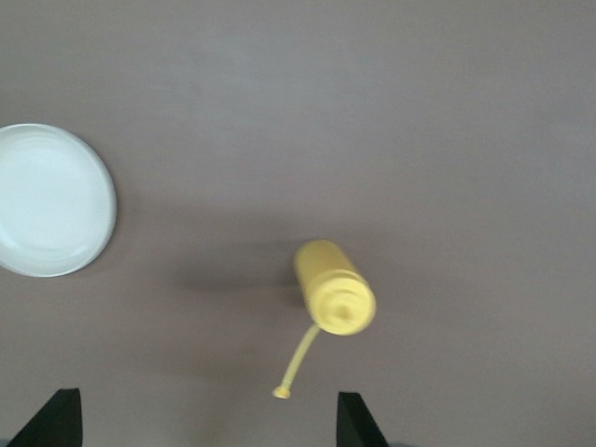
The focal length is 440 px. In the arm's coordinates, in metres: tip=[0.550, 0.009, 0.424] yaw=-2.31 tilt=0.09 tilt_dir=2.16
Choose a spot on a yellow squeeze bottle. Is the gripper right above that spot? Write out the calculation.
Yellow squeeze bottle: pixel (340, 301)
Going straight down, the gripper lands at: (237, 222)
Offset right in the picture ≈ 0.104 m
Offset up in the picture ≈ -0.052 m
Picture right, in the arm's axes = (cos(yaw), sin(yaw)) = (cos(-2.31), sin(-2.31)) = (-0.674, -0.739)
Picture up, in the arm's axes = (-sin(yaw), cos(yaw)) = (0.739, -0.674)
Move = offset right × picture right + offset up × picture up = 0.104 × (-0.674, -0.739) + (-0.052) × (0.739, -0.674) = (-0.109, -0.042) m
New position = tip + move = (0.550, 0.009) + (-0.109, -0.042) = (0.441, -0.033) m
Distance to move = √((-0.109)² + (-0.042)²) = 0.117 m
Lined up (within 0.02 m)? 0.117 ≥ 0.02, so no
